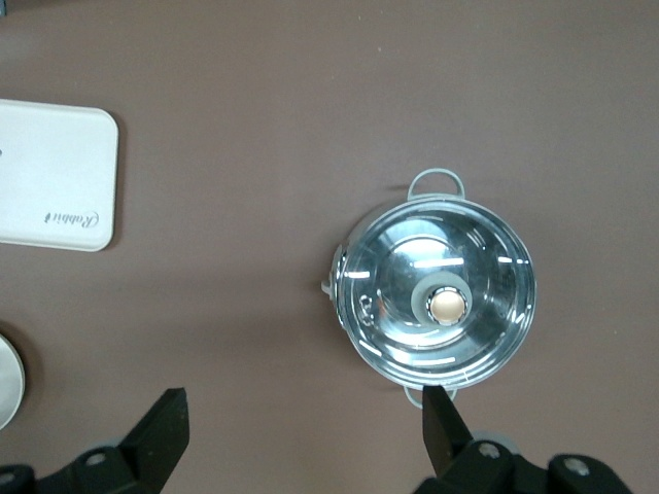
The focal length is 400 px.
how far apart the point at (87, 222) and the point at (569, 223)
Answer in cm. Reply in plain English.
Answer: The real-world distance between the point at (87, 222) and the point at (569, 223) is approximately 74.9 centimeters.
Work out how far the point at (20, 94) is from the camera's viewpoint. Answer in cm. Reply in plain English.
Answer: The depth of the point at (20, 94) is 61.5 centimeters.
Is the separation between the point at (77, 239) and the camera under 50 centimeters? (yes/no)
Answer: no
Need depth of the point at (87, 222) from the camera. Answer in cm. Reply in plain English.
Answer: In camera coordinates, the point at (87, 222) has a depth of 62.0 centimeters.
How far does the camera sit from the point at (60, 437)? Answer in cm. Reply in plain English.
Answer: The distance between the lens and the point at (60, 437) is 66.4 centimeters.
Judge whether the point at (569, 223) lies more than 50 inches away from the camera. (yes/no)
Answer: no
